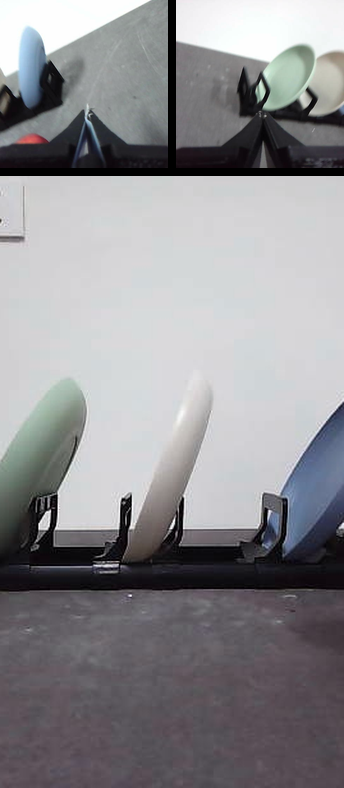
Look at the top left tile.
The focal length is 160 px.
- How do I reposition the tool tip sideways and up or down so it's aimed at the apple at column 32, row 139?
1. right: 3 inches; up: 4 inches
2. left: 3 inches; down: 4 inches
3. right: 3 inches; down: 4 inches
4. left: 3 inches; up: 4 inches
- 2. left: 3 inches; down: 4 inches
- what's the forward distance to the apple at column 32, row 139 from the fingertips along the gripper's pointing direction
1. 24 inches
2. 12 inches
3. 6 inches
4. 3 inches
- 4. 3 inches
